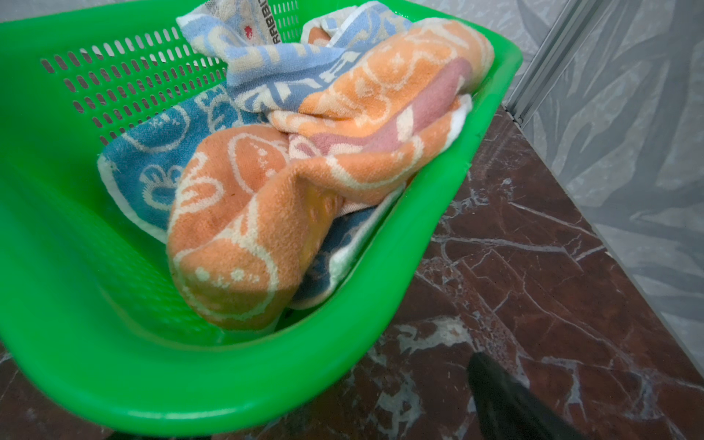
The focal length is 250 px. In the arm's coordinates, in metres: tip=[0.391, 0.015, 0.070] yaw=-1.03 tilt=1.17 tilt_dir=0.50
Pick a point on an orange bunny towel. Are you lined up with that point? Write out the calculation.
Orange bunny towel: at (262, 232)
Going straight down, the gripper lands at: (340, 363)
Offset right in the picture ≈ -0.036 m
Offset up in the picture ≈ 0.049 m
Picture right, in the arm's axes = (cos(yaw), sin(yaw)) = (cos(-1.03), sin(-1.03)) = (0.515, -0.857)
Picture up, in the arm's axes = (-sin(yaw), cos(yaw)) = (0.857, 0.515)
Move = offset right × picture right + offset up × picture up = -0.036 × (0.515, -0.857) + 0.049 × (0.857, 0.515) = (0.023, 0.056) m
Target = tip + move = (0.391, 0.015) + (0.023, 0.056) = (0.414, 0.071) m
Distance to move = √(0.023² + 0.056²) = 0.061 m
Lined up (within 0.02 m)? 0.061 ≥ 0.02, so no
